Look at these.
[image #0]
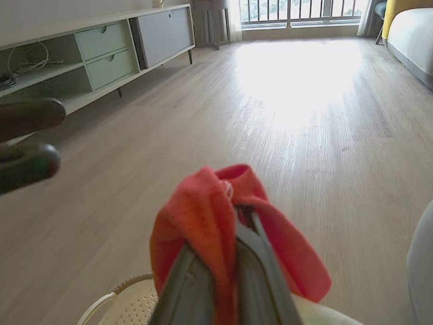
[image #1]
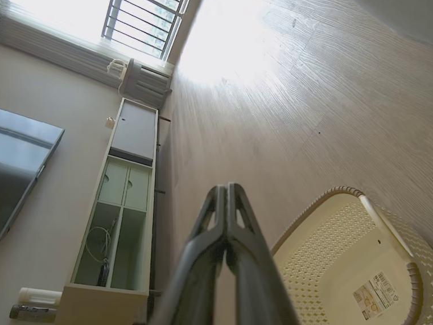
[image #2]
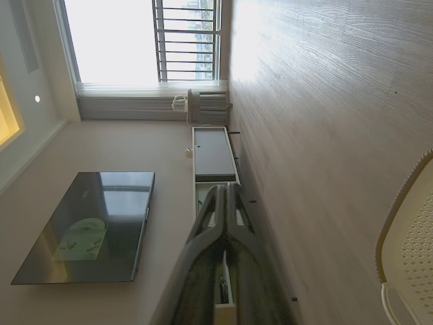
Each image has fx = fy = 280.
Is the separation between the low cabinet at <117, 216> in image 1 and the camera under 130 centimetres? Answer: No.
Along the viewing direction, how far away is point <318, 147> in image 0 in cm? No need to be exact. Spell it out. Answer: One hundred fifteen centimetres.
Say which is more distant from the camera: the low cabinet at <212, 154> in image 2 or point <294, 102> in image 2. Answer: The low cabinet at <212, 154> in image 2.
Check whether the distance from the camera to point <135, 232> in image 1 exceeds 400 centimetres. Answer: No.
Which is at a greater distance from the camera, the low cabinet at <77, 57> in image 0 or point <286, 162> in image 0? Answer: The low cabinet at <77, 57> in image 0.
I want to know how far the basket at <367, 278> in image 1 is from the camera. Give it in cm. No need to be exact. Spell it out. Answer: Fifty-two centimetres.
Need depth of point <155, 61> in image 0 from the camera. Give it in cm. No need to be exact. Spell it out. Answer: One hundred ninety-seven centimetres.
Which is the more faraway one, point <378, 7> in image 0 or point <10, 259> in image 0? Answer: Point <378, 7> in image 0.
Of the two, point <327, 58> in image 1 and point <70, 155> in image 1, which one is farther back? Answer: Point <70, 155> in image 1.
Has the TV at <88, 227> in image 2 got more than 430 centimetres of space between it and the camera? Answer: No.
